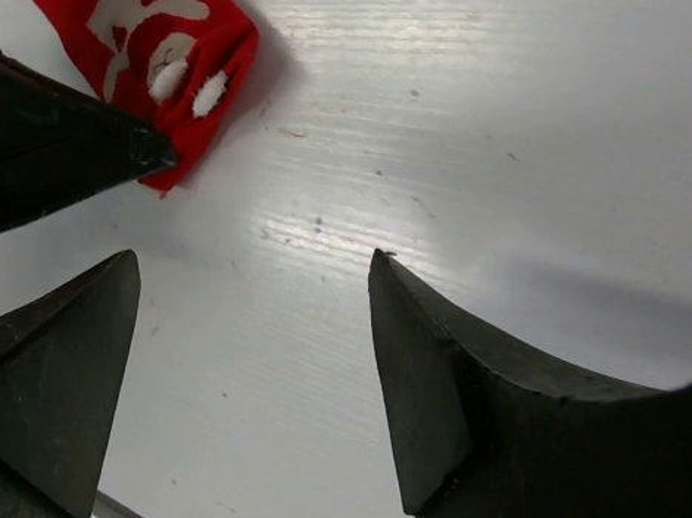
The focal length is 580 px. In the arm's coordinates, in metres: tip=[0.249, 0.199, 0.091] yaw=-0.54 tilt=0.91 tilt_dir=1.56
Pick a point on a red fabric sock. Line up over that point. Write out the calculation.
Red fabric sock: pixel (150, 30)
Where the gripper would land: (381, 223)
Error right in the image ≈ -0.100 m
Error up in the image ≈ 0.078 m
Image right, in the arm's axes = (cos(yaw), sin(yaw)) = (cos(-0.54), sin(-0.54)) = (0.858, -0.514)
Image up, in the arm's axes = (-sin(yaw), cos(yaw)) = (0.514, 0.858)
Move = error right × image right + error up × image up = -0.100 × (0.858, -0.514) + 0.078 × (0.514, 0.858) = (-0.046, 0.118) m
Target = tip + move = (0.249, 0.199) + (-0.046, 0.118) = (0.203, 0.317) m
Length of the move = √((-0.046)² + 0.118²) = 0.127 m
Lined up before moving (within 0.02 m)? 0.127 ≥ 0.02, so no
